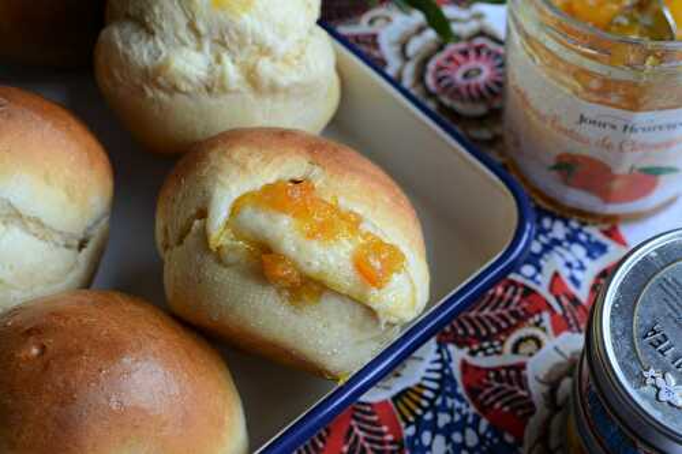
I'm about to grab the golden brown brioche bun at 242,278. How wide is it? Answer in a sentence.
=> Width-wise, the golden brown brioche bun at 242,278 comes in at 8.0 centimetres.
i need the depth for the golden brown brioche bun at 242,278
Answer in a sentence.
=> The distance between the lens and the golden brown brioche bun at 242,278 is 36.5 centimetres.
